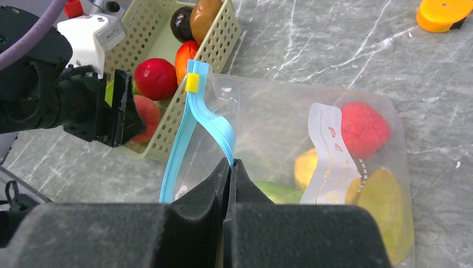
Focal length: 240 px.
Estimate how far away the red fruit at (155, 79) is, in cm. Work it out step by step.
Physical size ≈ 7.0 cm
Endpoints: (152, 59), (159, 100)
Size in the image = √((159 − 152)² + (100 − 59)²) = 42 px
Distance = focal length × physical size / size in the image = 240 × 7.0 / 42 = 40.0 cm
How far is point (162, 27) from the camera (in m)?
0.519
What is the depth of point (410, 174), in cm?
28.9
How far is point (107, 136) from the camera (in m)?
0.316
